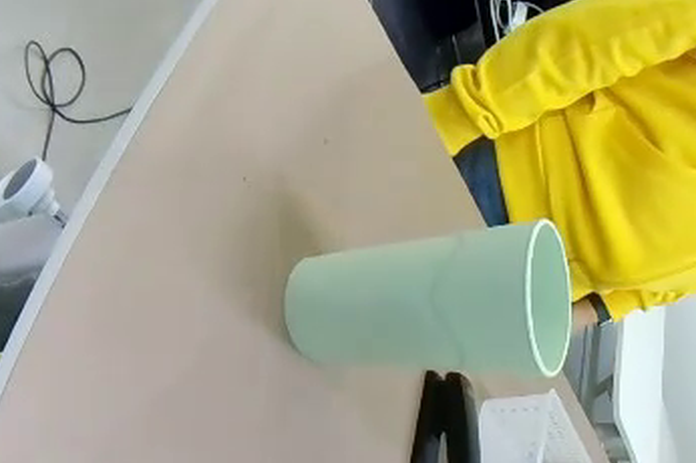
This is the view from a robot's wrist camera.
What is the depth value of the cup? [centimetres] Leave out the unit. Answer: 38.9
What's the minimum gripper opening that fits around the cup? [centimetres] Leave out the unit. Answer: 7.5
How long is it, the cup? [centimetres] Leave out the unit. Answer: 17.6
